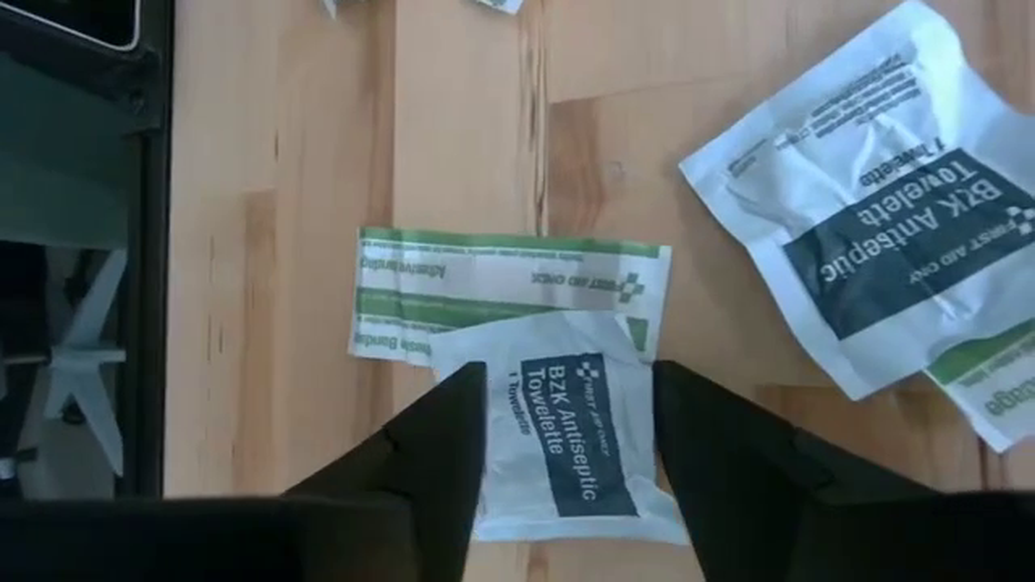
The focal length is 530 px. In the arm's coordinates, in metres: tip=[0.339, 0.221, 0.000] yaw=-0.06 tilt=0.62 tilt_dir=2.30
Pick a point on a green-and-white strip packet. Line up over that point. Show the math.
Green-and-white strip packet: pixel (443, 282)
Spot straight below the gripper: (584, 379)
Error right in the image ≈ -0.036 m
Error up in the image ≈ 0.022 m
Image right, in the arm's axes = (cos(yaw), sin(yaw)) = (cos(-0.06), sin(-0.06)) = (0.998, -0.060)
Image up, in the arm's axes = (-sin(yaw), cos(yaw)) = (0.060, 0.998)
Move = error right * image right + error up * image up = -0.036 * (0.998, -0.060) + 0.022 * (0.060, 0.998) = (-0.035, 0.024) m
Goal = tip + move = (0.339, 0.221) + (-0.035, 0.024) = (0.304, 0.245) m
Length of the move = sqrt((-0.035)^2 + 0.024^2) = 0.042 m
Lined up before moving (within 0.02 m)? 0.042 >= 0.02, so no
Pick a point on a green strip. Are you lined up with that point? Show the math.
Green strip: pixel (418, 236)
Spot straight below the gripper: (584, 379)
Error right in the image ≈ -0.045 m
Error up in the image ≈ 0.033 m
Image right, in the arm's axes = (cos(yaw), sin(yaw)) = (cos(-0.06), sin(-0.06)) = (0.998, -0.060)
Image up, in the arm's axes = (-sin(yaw), cos(yaw)) = (0.060, 0.998)
Move = error right * image right + error up * image up = -0.045 * (0.998, -0.060) + 0.033 * (0.060, 0.998) = (-0.043, 0.036) m
Goal = tip + move = (0.339, 0.221) + (-0.043, 0.036) = (0.296, 0.257) m
Length of the move = sqrt((-0.043)^2 + 0.036^2) = 0.056 m
Lined up (within 0.02 m)? 0.056 >= 0.02, so no
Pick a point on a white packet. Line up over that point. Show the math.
White packet: pixel (867, 178)
Spot straight below the gripper: (584, 379)
Error right in the image ≈ 0.053 m
Error up in the image ≈ 0.038 m
Image right, in the arm's axes = (cos(yaw), sin(yaw)) = (cos(-0.06), sin(-0.06)) = (0.998, -0.060)
Image up, in the arm's axes = (-sin(yaw), cos(yaw)) = (0.060, 0.998)
Move = error right * image right + error up * image up = 0.053 * (0.998, -0.060) + 0.038 * (0.060, 0.998) = (0.055, 0.035) m
Goal = tip + move = (0.339, 0.221) + (0.055, 0.035) = (0.394, 0.256) m
Length of the move = sqrt(0.055^2 + 0.035^2) = 0.065 m
Lined up before moving (within 0.02 m)? 0.065 >= 0.02, so no
